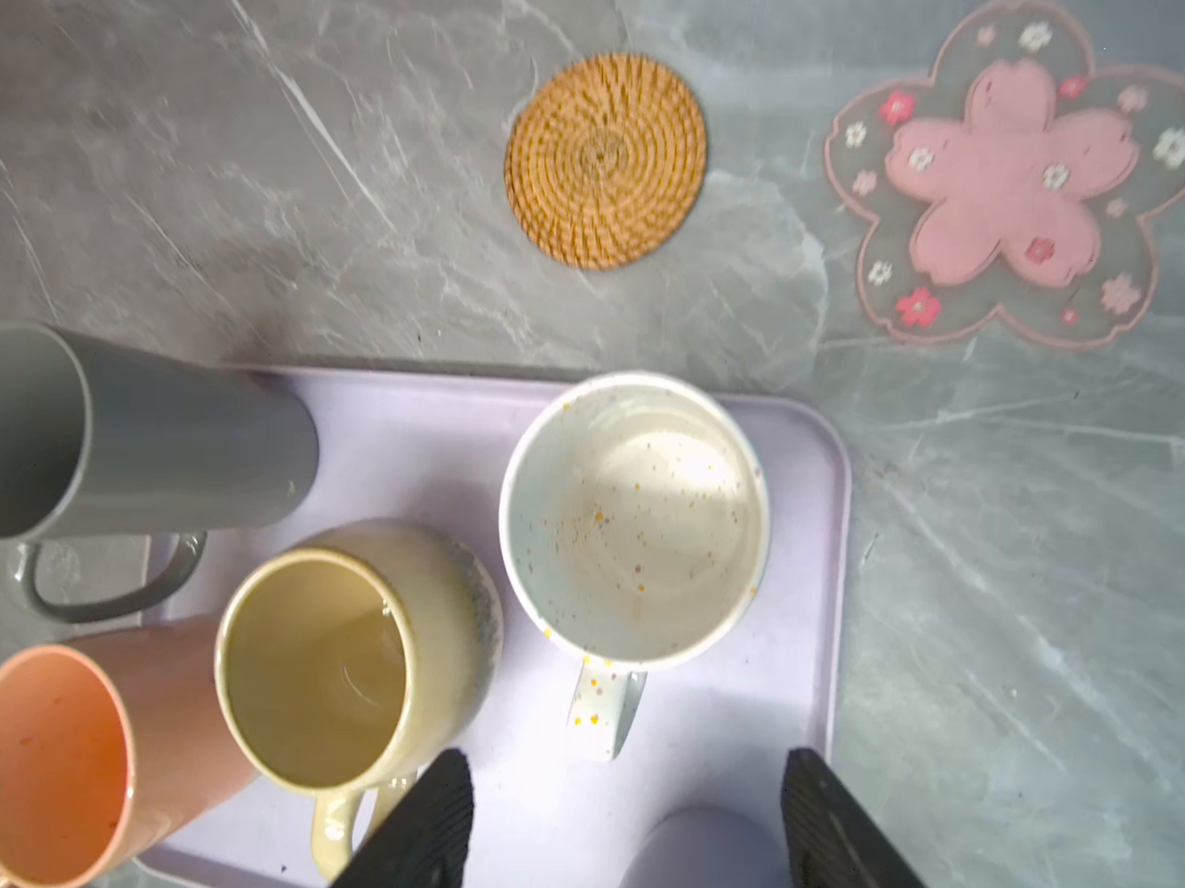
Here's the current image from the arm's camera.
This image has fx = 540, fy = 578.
Find the depth of the rattan coaster at (608, 142).
0.284 meters.
Who is nearer to the camera, the flower coaster at (1010, 166) or the grey mug at (93, 437)?
The grey mug.
Any idea how wide the rattan coaster at (608, 142) is?
0.106 meters.
what is distance between the grey mug at (93, 437) and the rattan coaster at (608, 142)
0.252 meters.
